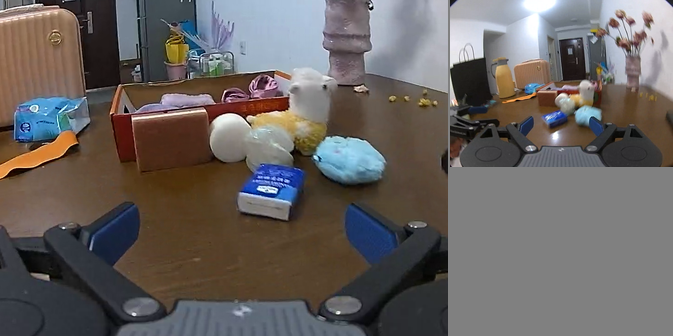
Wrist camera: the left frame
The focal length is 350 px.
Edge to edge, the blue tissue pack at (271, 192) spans 0.06 m.
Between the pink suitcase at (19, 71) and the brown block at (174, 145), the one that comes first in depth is the brown block.
